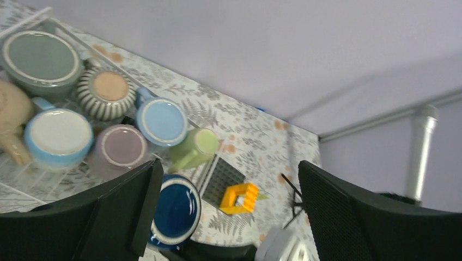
tool tip to the dish rack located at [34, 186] (inches): 17.3
tool tip to the pale green mug located at [196, 149] along axis (inches): 7.5
the pale green mug located at [196, 149] L-R distance from jaws (inches; count left as positive): 2.7
required lateral move for the light blue mug located at [160, 122]: left
